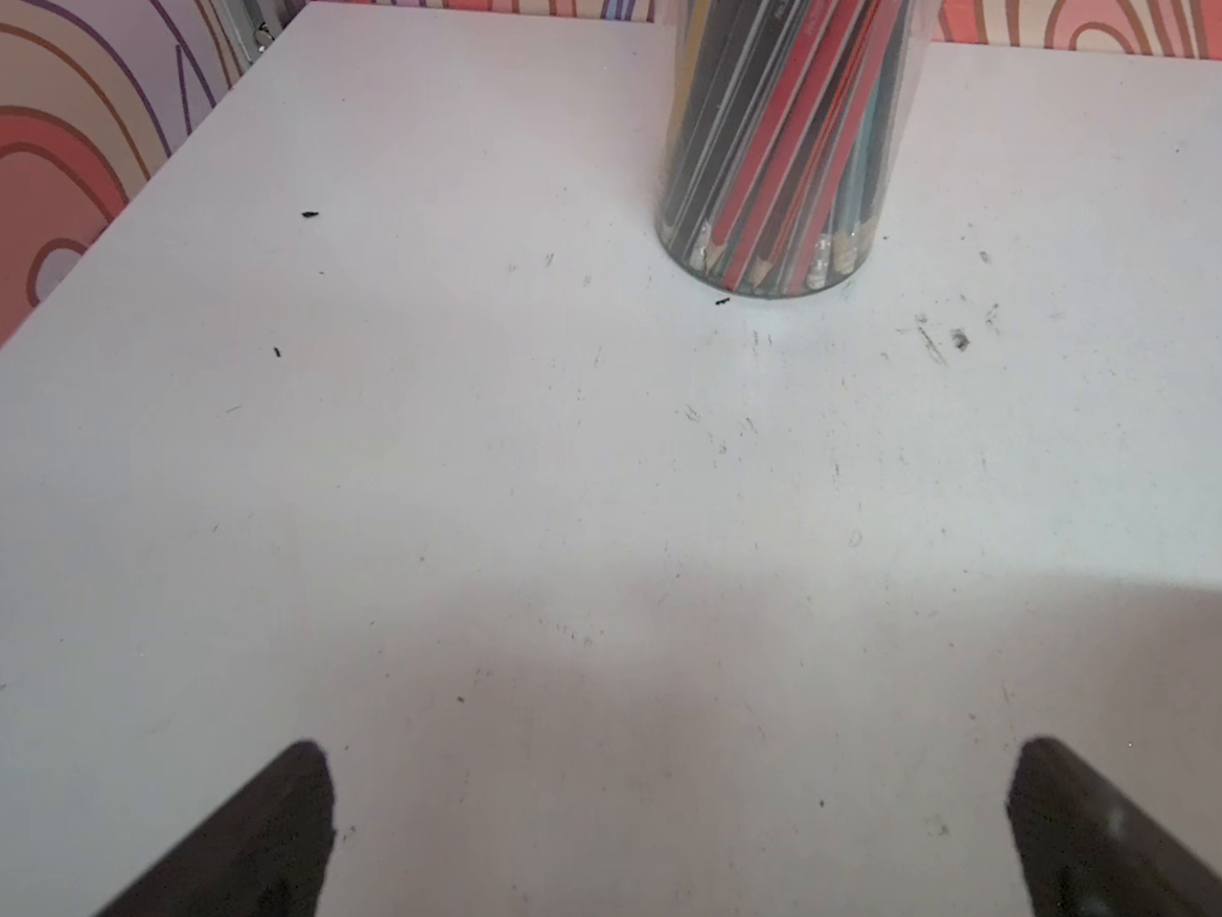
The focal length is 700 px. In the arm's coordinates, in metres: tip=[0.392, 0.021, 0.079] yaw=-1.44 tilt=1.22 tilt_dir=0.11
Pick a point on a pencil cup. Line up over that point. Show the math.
Pencil cup: pixel (784, 97)
Going straight down, the gripper lands at: (656, 884)
Offset right in the image ≈ 0.034 m
Offset up in the image ≈ 0.164 m
Image right, in the arm's axes = (cos(yaw), sin(yaw)) = (cos(-1.44), sin(-1.44)) = (0.130, -0.991)
Image up, in the arm's axes = (-sin(yaw), cos(yaw)) = (0.991, 0.130)
Move = offset right × image right + offset up × image up = 0.034 × (0.130, -0.991) + 0.164 × (0.991, 0.130) = (0.167, -0.012) m
New position = tip + move = (0.392, 0.021) + (0.167, -0.012) = (0.559, 0.009) m
Distance to move = √(0.167² + (-0.012)²) = 0.167 m
Lined up before moving (within 0.02 m)? 0.167 ≥ 0.02, so no
